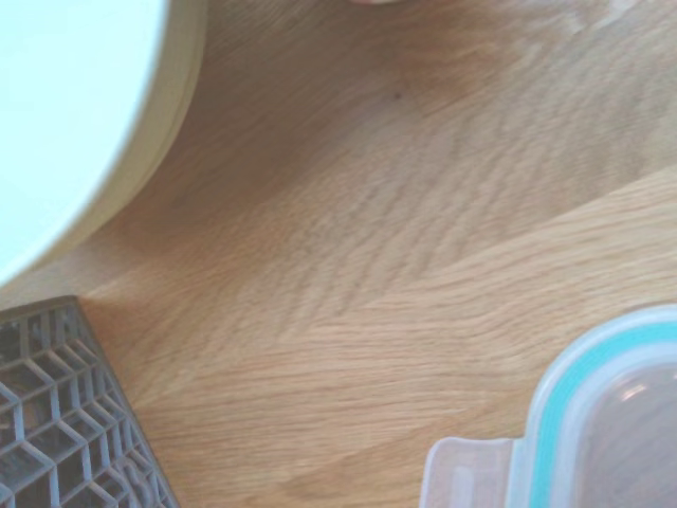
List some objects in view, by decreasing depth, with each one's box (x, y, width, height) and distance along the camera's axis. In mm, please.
clear plastic container lid: [420, 306, 257, 202], 227 mm
gray plastic basket: [0, 297, 178, 211], 227 mm

